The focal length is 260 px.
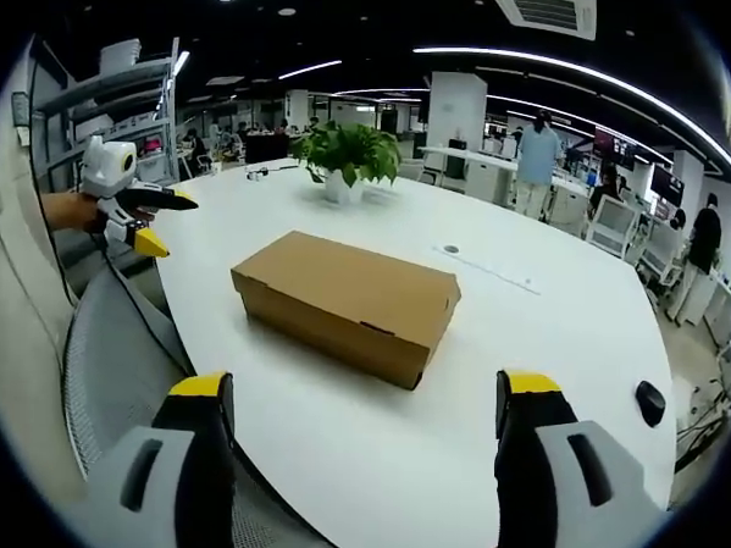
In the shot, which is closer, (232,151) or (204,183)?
(204,183)

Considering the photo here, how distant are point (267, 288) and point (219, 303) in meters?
0.17

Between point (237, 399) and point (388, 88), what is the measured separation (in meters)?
6.77

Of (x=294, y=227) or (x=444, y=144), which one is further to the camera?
(x=444, y=144)

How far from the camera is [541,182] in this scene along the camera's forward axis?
2101 mm

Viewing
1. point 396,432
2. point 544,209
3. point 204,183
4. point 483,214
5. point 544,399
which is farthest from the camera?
point 544,209

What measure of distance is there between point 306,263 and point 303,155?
569 millimetres

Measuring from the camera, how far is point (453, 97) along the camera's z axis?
4485 millimetres

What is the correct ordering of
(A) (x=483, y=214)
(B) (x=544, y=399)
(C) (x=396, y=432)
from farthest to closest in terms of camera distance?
(A) (x=483, y=214), (C) (x=396, y=432), (B) (x=544, y=399)

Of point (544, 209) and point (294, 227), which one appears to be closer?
point (294, 227)

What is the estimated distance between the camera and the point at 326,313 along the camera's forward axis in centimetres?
29.0

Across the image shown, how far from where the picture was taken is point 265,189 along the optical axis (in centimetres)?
104.6

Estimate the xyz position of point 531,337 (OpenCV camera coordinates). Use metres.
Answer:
(0.289, 0.114, 0.372)

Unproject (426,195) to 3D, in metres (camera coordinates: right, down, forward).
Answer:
(0.257, -0.327, 1.026)

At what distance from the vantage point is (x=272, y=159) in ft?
9.48

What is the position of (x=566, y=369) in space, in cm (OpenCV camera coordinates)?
(33.1, 16.1, 30.5)

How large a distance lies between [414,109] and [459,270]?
626.4 centimetres

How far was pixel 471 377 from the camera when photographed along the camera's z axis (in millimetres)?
314

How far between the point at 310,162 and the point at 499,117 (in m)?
6.55

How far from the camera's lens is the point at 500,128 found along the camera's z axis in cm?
503.0

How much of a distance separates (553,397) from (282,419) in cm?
27.9

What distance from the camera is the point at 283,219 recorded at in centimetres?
75.0

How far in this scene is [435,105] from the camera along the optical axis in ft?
15.72
